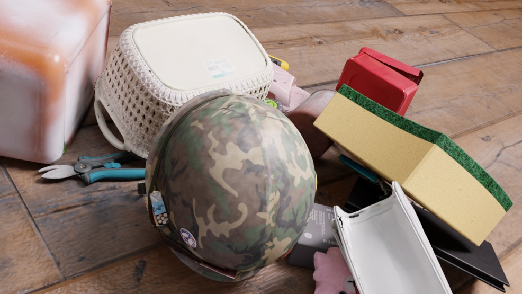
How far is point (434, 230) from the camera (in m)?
0.702
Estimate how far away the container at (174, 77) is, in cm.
70.5
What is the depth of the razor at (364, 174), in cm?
76.0
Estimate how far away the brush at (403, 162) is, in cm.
69.1
